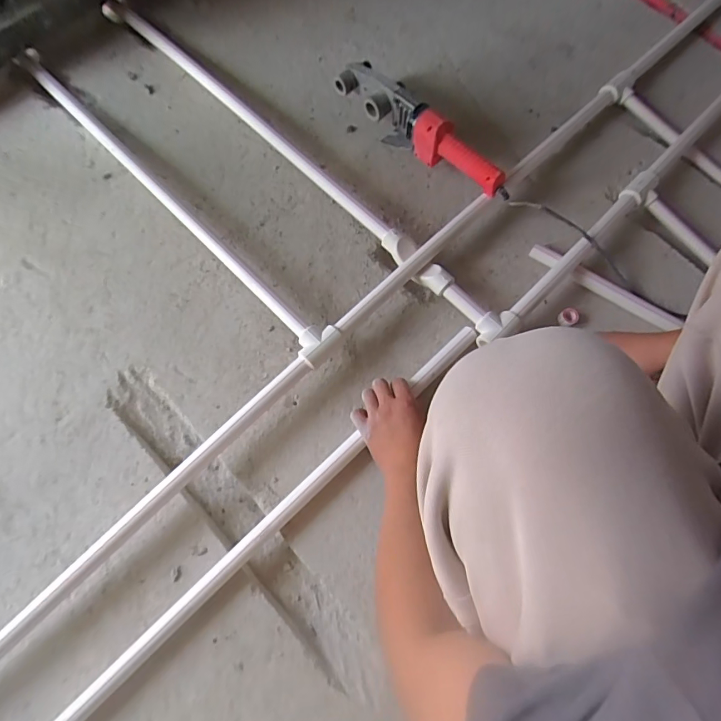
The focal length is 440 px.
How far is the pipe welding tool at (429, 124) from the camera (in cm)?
73.4
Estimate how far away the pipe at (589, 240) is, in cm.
69.4
